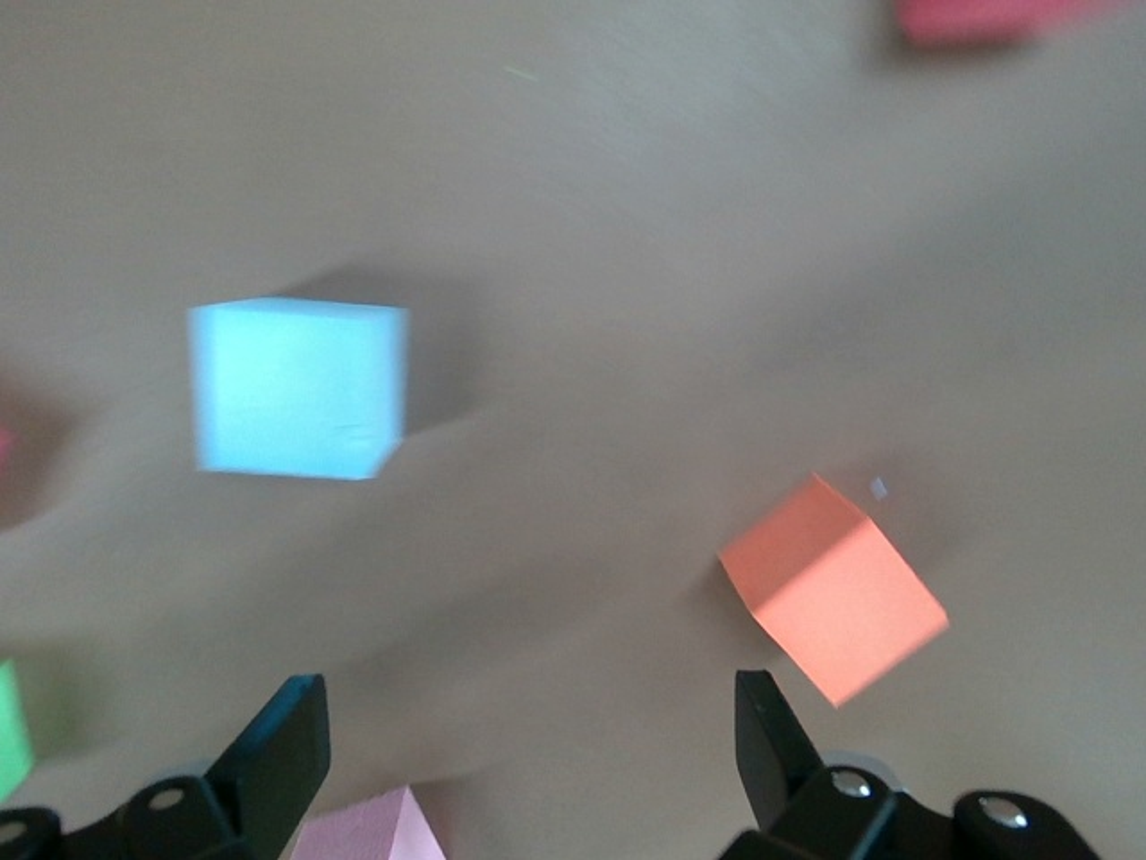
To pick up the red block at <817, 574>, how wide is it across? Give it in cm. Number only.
8.2
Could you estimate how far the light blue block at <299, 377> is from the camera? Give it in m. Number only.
0.250
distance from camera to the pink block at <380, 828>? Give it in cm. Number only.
34.7
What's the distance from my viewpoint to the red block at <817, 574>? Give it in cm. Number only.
28.1
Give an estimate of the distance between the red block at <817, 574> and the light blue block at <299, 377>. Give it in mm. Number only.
215
